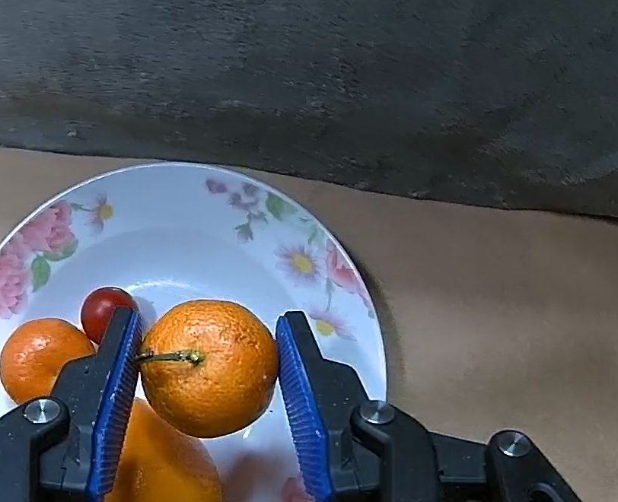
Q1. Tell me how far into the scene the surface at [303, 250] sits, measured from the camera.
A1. 6.8 in.

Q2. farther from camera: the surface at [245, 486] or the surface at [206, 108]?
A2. The surface at [206, 108].

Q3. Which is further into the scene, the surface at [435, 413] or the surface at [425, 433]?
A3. The surface at [435, 413].

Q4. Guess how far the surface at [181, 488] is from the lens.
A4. 4.6 in.

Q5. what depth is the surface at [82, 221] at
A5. 7.3 in.

